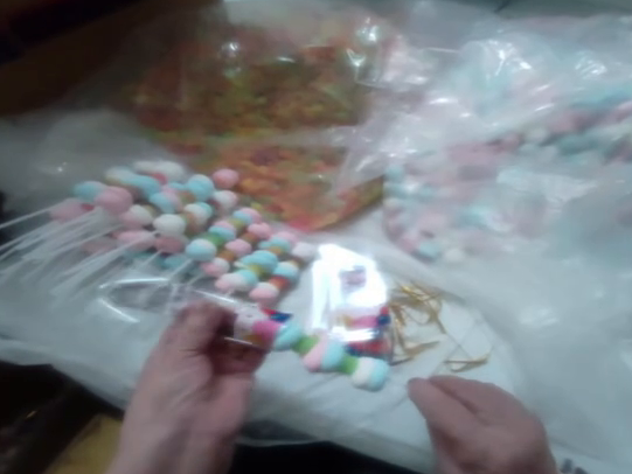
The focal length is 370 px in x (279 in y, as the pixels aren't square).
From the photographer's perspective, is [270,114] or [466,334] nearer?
[466,334]

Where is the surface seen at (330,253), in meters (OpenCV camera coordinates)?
(0.018, 0.025, 0.432)

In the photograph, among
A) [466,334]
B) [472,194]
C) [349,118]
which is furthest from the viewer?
[349,118]

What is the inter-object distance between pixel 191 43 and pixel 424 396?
67.1 cm

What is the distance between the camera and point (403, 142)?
44.8cm

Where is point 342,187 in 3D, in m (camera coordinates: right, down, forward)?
(0.034, -0.079, 0.448)

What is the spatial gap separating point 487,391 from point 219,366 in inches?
7.28

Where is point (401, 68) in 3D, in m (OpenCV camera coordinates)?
(0.119, -0.305, 0.507)

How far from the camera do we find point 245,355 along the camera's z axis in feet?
0.974

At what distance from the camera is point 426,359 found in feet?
1.132

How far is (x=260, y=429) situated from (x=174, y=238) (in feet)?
0.810

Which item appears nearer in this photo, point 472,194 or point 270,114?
point 472,194

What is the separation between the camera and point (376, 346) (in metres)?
0.349

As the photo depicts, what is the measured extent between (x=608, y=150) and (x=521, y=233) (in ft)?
0.727

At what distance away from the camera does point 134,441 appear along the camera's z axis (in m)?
0.220

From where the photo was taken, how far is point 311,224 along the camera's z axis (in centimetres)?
45.0

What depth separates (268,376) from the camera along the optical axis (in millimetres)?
348

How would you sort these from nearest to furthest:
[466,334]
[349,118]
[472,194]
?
[466,334] → [472,194] → [349,118]

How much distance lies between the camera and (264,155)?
53.4cm

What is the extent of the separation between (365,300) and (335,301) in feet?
0.102

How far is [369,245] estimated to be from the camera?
43.2 cm

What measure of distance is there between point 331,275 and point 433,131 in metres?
0.259
